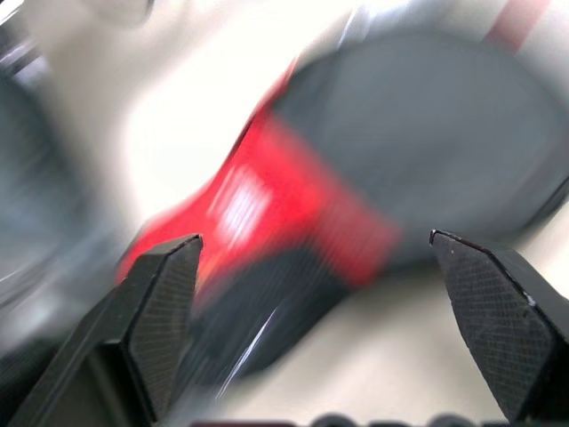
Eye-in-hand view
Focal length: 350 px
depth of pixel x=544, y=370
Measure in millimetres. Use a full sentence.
Measured from the camera, pixel x=544, y=370 is 61 mm away.
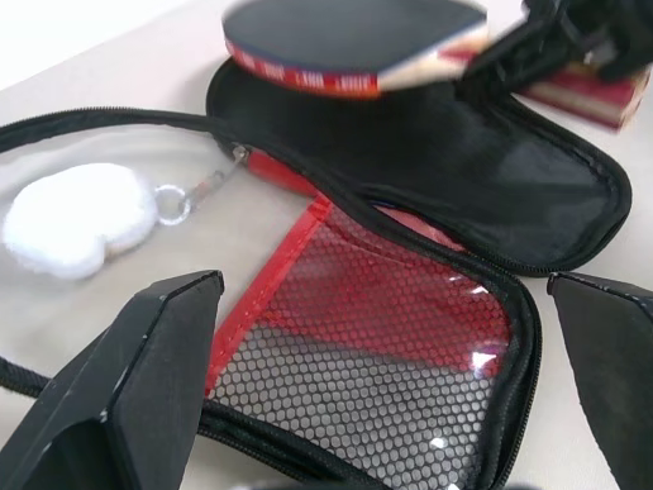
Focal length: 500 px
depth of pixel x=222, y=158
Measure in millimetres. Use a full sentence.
Measured from the camera, pixel x=222, y=158 is 302 mm away.
